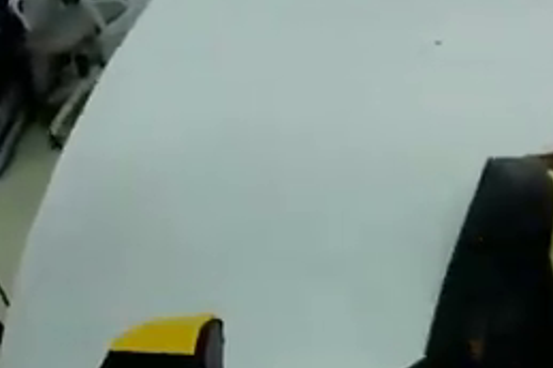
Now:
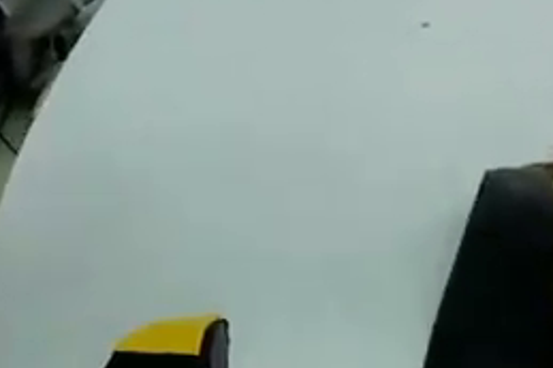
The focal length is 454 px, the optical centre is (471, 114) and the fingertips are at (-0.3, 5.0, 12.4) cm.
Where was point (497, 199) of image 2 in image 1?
[498, 184]
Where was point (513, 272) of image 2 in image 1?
[510, 244]
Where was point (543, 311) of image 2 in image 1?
[537, 275]
